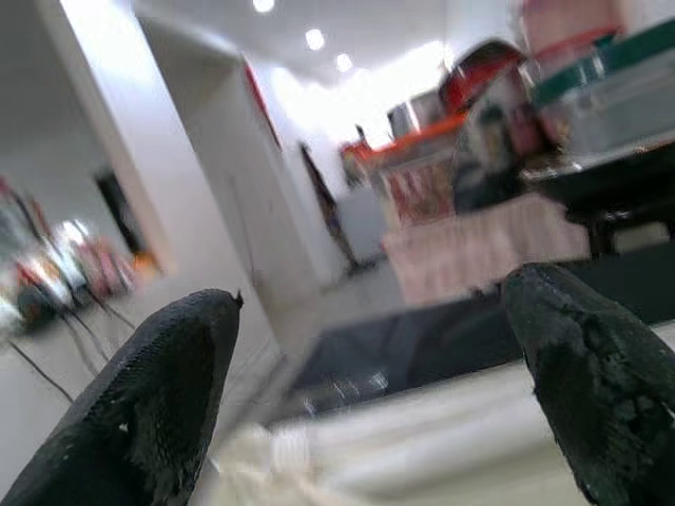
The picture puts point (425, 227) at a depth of 1139 mm.
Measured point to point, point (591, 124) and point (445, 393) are 637 mm apart.
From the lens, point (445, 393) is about 343 mm away.
